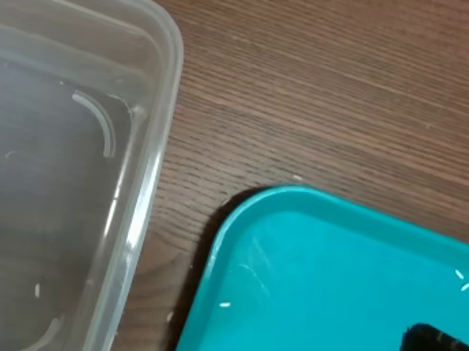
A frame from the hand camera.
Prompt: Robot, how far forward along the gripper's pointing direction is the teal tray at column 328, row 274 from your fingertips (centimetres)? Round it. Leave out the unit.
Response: 14

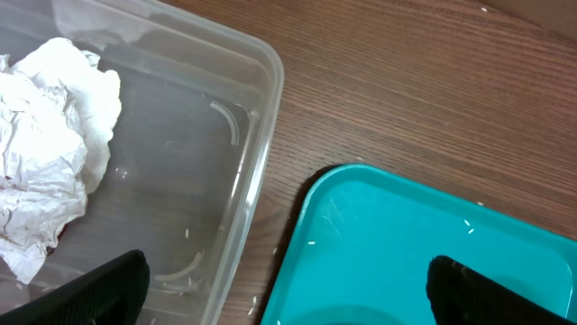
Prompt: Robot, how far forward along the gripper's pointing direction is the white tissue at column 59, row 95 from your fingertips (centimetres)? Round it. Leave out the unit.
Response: 11

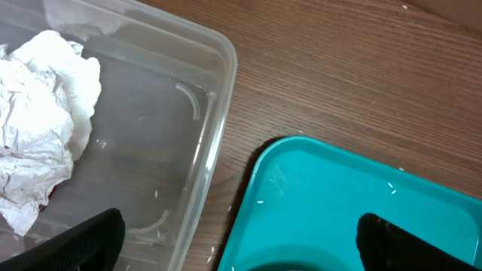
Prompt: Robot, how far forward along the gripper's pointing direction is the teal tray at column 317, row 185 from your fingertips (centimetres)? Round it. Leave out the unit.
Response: 14

